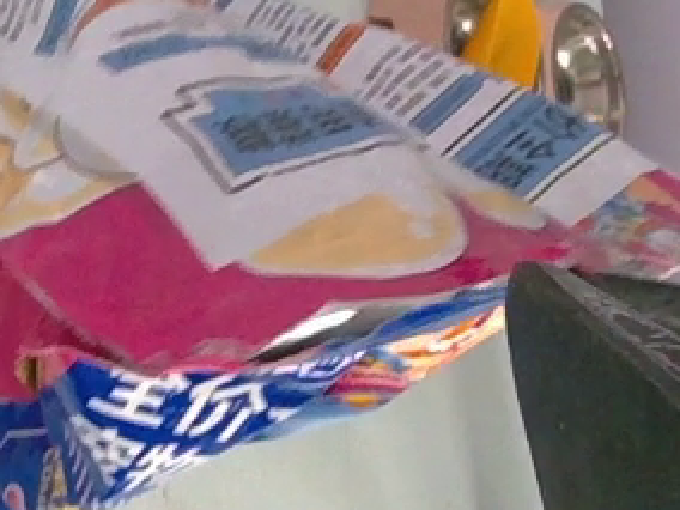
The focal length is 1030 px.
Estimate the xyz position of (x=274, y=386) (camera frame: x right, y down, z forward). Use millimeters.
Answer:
(-15, 29, 236)

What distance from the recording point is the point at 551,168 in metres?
0.333

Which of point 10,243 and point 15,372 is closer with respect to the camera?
point 10,243

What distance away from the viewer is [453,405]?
2.425ft

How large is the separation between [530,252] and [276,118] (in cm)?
6.2

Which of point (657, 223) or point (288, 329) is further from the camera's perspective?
point (657, 223)

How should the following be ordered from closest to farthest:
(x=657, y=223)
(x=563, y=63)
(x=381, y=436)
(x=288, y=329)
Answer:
1. (x=288, y=329)
2. (x=657, y=223)
3. (x=381, y=436)
4. (x=563, y=63)

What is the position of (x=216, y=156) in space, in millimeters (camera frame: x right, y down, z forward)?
(-26, -20, 210)

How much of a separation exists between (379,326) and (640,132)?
0.908 m

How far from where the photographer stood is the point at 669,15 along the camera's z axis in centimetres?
103.8

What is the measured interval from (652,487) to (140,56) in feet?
0.536

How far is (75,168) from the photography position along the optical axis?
20.9cm

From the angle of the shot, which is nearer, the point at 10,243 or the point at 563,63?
the point at 10,243

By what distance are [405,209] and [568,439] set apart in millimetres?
89

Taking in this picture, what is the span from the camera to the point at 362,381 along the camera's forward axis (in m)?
0.248

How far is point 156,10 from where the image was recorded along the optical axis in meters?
0.246

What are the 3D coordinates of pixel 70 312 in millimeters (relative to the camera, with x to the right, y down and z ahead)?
(-50, 11, 188)

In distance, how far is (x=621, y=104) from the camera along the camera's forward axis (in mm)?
866

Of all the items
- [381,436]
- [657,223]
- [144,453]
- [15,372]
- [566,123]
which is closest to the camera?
[144,453]

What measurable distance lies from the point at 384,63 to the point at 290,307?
0.186 metres

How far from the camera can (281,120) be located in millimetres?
223

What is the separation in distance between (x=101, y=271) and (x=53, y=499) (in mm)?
100

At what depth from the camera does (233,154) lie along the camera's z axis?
0.211m
